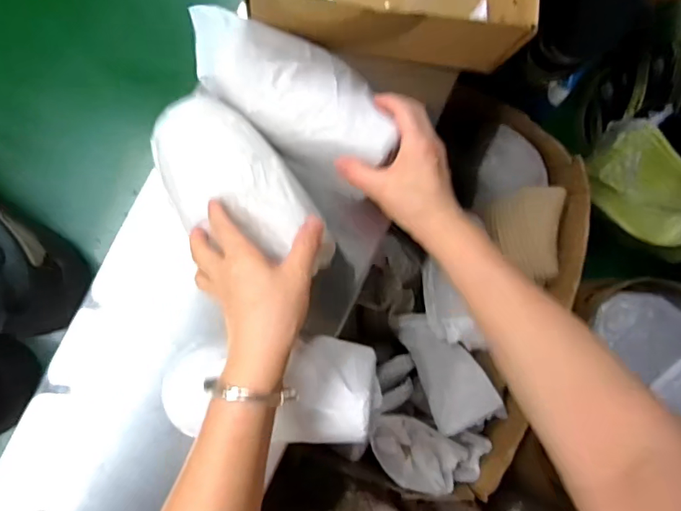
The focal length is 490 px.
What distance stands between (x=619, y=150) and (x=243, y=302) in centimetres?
108.4

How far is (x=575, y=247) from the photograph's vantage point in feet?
2.657

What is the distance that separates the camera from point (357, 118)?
43.5 centimetres

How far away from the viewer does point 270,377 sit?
1.097ft

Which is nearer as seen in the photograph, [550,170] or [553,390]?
[553,390]

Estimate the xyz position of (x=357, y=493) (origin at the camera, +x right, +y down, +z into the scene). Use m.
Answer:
(0.028, 0.406, 0.836)

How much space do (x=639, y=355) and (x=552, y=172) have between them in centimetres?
34.1

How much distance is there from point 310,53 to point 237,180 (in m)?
0.149

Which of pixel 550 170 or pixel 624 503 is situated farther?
pixel 550 170

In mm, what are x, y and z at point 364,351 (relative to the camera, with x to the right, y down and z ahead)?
(24, 95, 483)

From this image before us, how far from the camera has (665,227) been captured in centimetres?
113.7

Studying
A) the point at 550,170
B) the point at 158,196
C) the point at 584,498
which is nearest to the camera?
the point at 584,498

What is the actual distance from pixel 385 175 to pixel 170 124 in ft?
0.653

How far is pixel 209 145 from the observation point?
1.431ft

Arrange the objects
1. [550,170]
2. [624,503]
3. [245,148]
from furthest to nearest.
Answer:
[550,170], [245,148], [624,503]

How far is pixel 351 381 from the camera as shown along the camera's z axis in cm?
43.2

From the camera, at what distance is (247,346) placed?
34.2 centimetres

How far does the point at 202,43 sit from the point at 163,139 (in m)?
0.101

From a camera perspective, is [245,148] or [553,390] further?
[245,148]

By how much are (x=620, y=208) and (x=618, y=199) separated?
0.021m

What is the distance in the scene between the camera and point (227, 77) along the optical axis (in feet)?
1.500

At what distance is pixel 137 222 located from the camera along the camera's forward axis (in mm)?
489

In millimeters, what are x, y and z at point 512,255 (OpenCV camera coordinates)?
(272, 0, 777)
